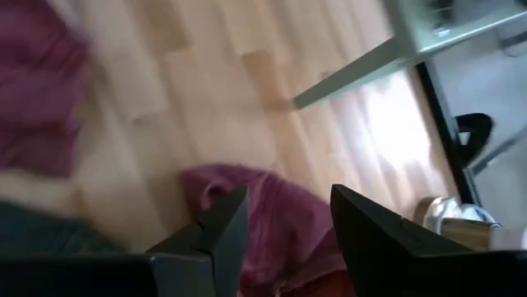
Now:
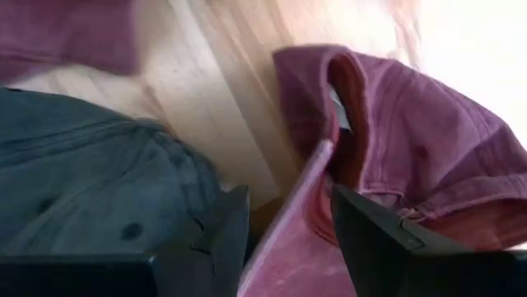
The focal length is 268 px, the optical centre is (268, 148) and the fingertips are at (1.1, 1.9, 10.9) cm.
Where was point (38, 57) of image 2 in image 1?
out of view
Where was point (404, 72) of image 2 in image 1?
[276, 181]
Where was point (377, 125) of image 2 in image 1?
[261, 216]
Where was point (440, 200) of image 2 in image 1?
[304, 273]
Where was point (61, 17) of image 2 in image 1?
[16, 138]
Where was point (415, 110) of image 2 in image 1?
[284, 208]
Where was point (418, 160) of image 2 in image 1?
[291, 241]
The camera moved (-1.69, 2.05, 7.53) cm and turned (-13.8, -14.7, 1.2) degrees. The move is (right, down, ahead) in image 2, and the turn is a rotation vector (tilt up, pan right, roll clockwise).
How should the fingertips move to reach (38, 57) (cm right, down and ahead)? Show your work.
Same point in image 1: out of view, so can't triangulate
Estimated depth ≈ 14.1 cm
Right of the camera ≈ -12.3 cm
Down from the camera ≈ -4.9 cm
From the fingertips = (right, down, depth) − fingertips = (-12.3, -4.9, 14.1) − (1.1, 1.9, 10.9) = (-13.4, -6.8, 3.2) cm
Between the fingers? no
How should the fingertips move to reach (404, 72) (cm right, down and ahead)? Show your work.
Same point in image 1: (276, 181)
Lens distortion: small
With the camera's turn undone = (276, 181) rotated by (13.8, 14.7, -1.2) degrees = (347, 115)
Parallax in x = 347 − 404 = -57 px
Pixels from centre = 347 − 268 = 79 px
Depth = (focal length × move right − pixels from centre × move ahead) / parallax = (268 × (-1.69) − 79 × 7.53) / (-57) = (-452.92 − 594.87) / (-57) = -1047.79 / (-57) = 18.4 cm
Right of the camera = (x − centre x) × depth / focal length = (404 − 268) × 18.4 / 268 = 9.3 cm
Down from the camera = (y − centre y) × depth / focal length = (72 − 148) × 18.4 / 268 = -5.2 cm
From the fingertips = (right, down, depth) − fingertips = (9.3, -5.2, 18.4) − (1.1, 1.9, 10.9) = (8.2, -7.1, 7.5) cm
Between the fingers? no
